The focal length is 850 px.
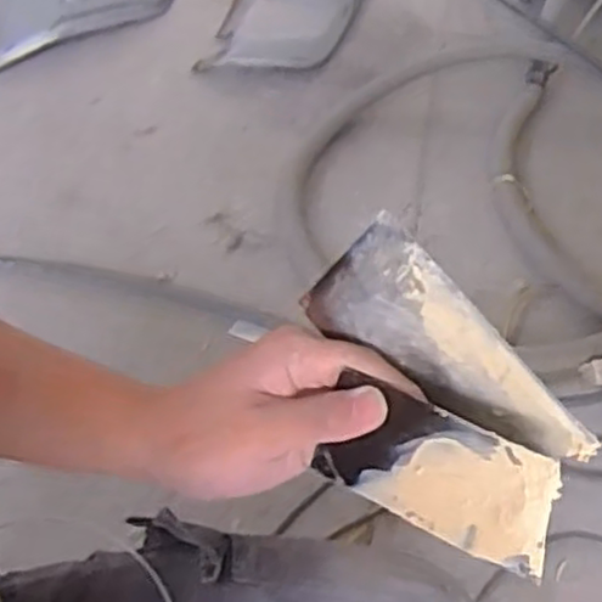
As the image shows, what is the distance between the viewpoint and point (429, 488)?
1.310 feet

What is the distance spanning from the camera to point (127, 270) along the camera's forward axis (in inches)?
45.00

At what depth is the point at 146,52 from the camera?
4.647 feet

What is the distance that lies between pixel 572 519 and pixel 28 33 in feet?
3.642

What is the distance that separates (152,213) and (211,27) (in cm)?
41.9

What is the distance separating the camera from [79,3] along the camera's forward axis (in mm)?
1373

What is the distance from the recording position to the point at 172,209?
48.45 inches

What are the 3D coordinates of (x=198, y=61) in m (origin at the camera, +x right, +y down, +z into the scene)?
(-0.166, -0.395, 1.398)

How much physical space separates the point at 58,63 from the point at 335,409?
1161 millimetres

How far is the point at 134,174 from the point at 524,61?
63.5 centimetres

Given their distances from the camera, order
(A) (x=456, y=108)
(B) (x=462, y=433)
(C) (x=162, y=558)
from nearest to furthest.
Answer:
(B) (x=462, y=433) → (C) (x=162, y=558) → (A) (x=456, y=108)

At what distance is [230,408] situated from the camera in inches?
15.97

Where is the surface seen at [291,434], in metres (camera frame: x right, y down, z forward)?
(-0.003, 0.060, 0.395)

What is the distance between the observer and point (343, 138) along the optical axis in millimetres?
1232

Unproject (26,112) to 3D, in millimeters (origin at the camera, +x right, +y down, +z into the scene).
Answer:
(-422, -295, 1353)

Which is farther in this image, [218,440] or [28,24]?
[28,24]

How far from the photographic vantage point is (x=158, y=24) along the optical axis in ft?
4.806

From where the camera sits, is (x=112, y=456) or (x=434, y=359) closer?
(x=434, y=359)

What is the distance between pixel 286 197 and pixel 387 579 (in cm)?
65.3

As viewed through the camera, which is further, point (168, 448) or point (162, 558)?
point (162, 558)

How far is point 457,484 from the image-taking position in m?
0.383

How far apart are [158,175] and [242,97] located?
0.632 feet

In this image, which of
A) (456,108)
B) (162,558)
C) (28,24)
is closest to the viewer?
(162,558)
